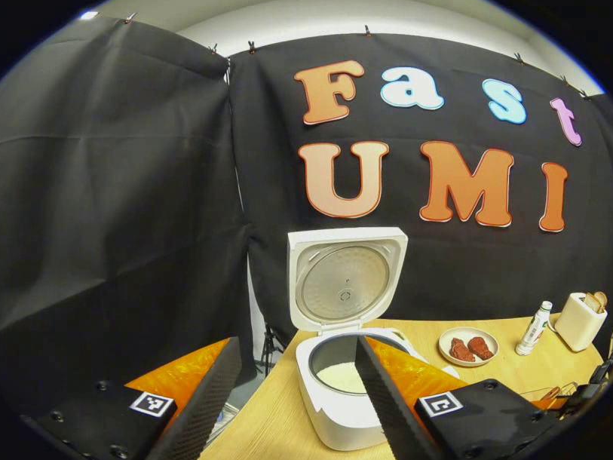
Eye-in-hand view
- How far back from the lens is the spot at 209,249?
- roughly 815 millimetres
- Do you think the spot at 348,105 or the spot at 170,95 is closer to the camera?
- the spot at 170,95
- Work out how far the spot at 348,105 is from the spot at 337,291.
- roughly 754 millimetres
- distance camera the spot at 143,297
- roughly 537 millimetres
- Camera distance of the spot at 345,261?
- roughly 434 millimetres
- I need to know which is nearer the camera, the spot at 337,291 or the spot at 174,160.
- the spot at 337,291
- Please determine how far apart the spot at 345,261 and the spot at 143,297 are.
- roughly 557 millimetres
